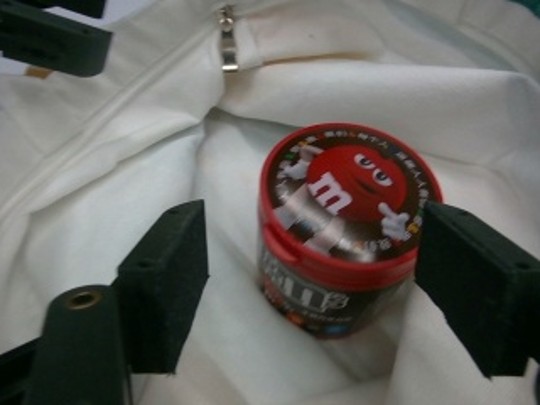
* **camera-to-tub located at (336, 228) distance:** 114 millimeters
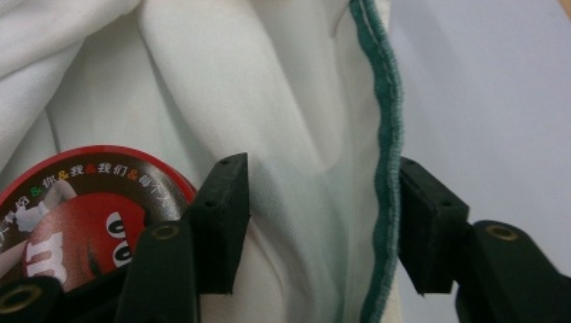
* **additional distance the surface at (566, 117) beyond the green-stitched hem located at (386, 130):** 120 millimeters
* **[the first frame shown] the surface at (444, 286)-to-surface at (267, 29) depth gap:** 126 millimeters
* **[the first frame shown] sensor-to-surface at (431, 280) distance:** 87 millimeters
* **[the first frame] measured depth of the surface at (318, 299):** 130 millimeters
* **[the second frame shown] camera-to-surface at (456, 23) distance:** 215 millimeters
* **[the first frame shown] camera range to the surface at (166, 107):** 209 millimeters
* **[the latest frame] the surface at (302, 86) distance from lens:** 144 millimeters
